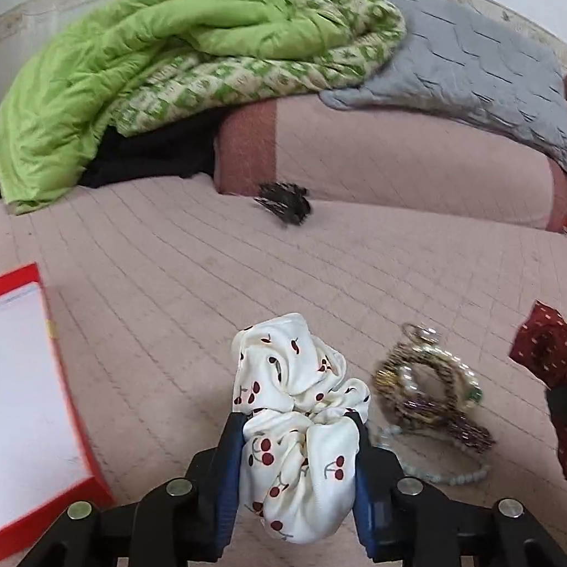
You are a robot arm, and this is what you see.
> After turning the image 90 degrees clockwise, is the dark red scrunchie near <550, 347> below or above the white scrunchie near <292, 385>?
Below
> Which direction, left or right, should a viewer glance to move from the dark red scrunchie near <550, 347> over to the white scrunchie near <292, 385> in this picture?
Left
